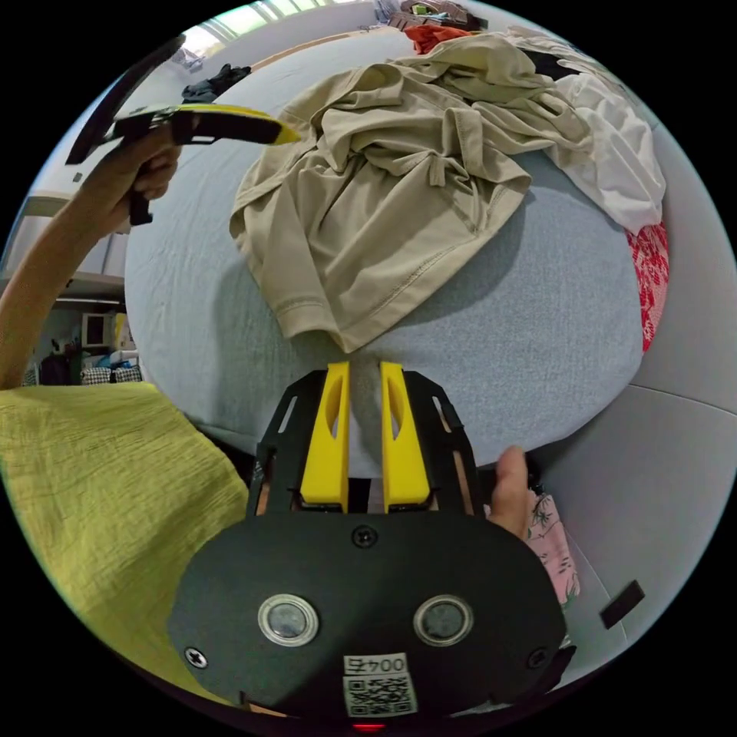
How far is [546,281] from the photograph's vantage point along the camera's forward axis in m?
0.18

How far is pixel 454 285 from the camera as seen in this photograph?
0.20 m

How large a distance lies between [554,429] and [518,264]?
0.652 ft

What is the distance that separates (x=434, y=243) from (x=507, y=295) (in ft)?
0.32

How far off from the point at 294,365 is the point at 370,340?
0.309 ft

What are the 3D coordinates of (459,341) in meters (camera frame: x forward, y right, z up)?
(0.208, 0.091, 0.035)

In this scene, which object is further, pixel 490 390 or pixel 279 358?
pixel 279 358

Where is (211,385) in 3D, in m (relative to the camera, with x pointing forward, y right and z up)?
(0.273, -0.244, -0.016)

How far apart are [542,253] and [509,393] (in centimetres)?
17.1

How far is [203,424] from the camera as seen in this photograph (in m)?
0.29

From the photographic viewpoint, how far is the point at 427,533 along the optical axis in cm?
4.5

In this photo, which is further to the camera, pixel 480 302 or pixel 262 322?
pixel 262 322

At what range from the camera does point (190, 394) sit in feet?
0.94

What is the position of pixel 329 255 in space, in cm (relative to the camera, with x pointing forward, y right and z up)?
(21.4, -4.6, 13.4)

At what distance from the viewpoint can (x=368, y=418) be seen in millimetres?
234

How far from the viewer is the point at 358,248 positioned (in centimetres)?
20.9

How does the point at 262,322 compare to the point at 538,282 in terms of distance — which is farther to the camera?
the point at 262,322

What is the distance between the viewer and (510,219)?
0.18 meters

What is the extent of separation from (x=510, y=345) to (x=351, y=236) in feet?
0.69

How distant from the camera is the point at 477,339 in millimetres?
204

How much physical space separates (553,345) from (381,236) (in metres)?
0.23
